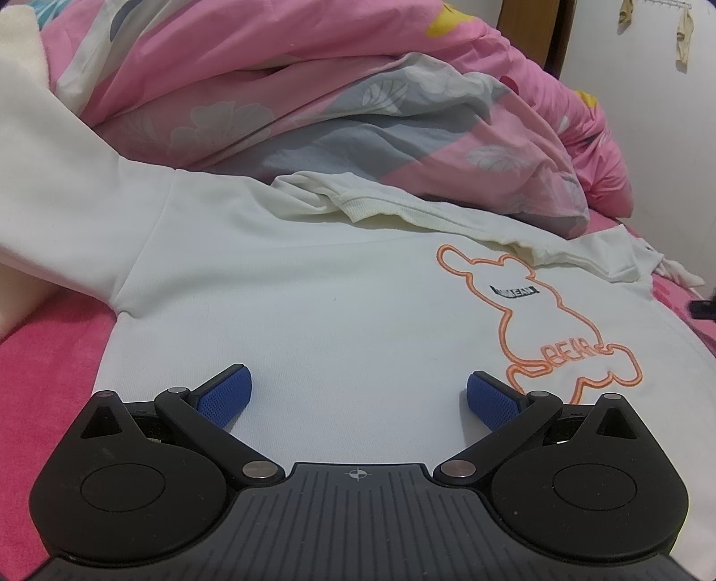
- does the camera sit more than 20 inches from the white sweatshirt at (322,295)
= Nope
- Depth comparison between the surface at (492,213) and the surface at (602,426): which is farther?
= surface at (492,213)
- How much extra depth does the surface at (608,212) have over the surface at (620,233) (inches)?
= 12.3
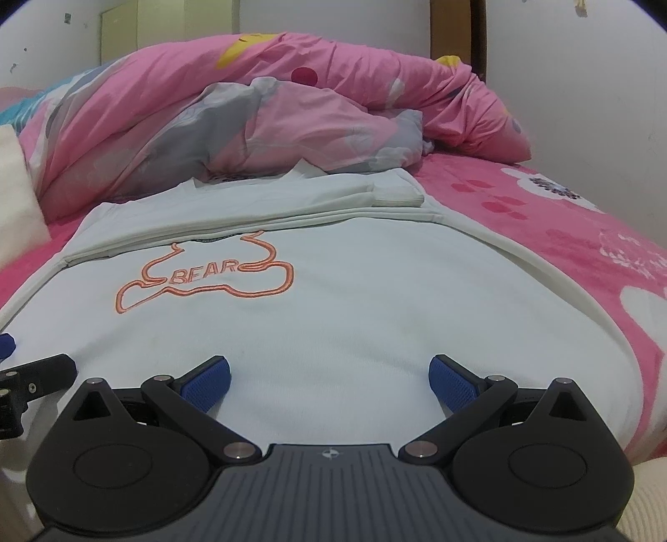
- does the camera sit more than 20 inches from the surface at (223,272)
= Nope
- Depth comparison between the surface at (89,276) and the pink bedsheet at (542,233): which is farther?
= pink bedsheet at (542,233)
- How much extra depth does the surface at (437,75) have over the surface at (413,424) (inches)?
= 18.1
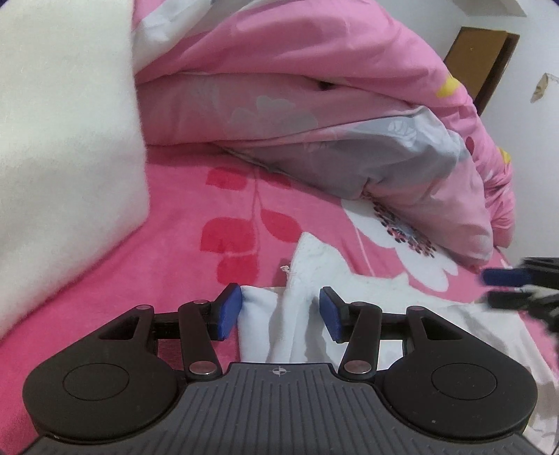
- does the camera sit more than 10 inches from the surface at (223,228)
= Nope
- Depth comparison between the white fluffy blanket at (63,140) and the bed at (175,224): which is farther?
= bed
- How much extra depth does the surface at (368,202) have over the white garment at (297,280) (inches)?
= 9.0
